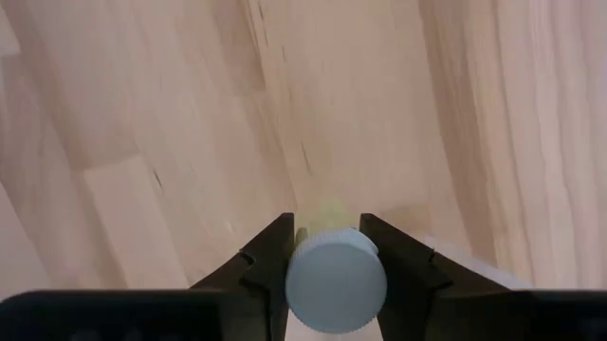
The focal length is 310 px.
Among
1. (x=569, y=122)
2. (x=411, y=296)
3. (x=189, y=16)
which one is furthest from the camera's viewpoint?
(x=569, y=122)

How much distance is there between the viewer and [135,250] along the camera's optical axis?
210 millimetres

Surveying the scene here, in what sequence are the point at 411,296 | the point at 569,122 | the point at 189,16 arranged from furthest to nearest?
1. the point at 569,122
2. the point at 189,16
3. the point at 411,296

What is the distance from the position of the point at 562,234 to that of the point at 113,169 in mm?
328

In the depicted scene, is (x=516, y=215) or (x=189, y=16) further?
(x=516, y=215)

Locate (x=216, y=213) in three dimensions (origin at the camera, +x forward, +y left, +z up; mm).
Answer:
(210, 59, -28)

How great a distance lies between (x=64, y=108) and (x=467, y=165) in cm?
27.0

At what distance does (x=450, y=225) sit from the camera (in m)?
0.224

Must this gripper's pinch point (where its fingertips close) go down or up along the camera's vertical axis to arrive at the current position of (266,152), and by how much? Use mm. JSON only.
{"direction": "up", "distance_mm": 31}

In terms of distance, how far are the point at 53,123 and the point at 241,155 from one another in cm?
11.9

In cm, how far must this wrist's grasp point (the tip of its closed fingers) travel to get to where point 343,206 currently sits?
10.8

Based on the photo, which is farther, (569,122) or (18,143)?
(569,122)

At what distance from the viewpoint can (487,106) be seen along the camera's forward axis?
21.1 cm

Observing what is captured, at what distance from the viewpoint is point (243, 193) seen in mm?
209

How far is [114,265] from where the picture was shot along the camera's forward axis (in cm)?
21.1

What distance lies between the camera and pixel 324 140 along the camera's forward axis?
0.680 ft

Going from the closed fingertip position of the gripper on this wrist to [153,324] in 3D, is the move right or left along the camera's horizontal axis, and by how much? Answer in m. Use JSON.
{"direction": "left", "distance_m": 0.028}

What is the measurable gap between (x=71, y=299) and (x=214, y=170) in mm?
174

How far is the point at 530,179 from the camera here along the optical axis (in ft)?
0.731

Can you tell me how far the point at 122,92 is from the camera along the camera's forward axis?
0.193 metres

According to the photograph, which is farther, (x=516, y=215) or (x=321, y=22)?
(x=516, y=215)

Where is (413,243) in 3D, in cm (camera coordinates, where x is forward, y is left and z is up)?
(8.1, -2.9, -1.9)

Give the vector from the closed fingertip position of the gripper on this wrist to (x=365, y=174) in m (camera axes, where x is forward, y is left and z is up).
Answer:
(0.104, -0.032, 0.017)

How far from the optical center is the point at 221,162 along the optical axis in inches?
8.06

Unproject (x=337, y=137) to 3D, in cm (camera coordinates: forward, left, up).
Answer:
(20.8, -2.3, 2.3)

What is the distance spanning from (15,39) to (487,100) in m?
0.302

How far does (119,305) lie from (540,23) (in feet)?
0.893
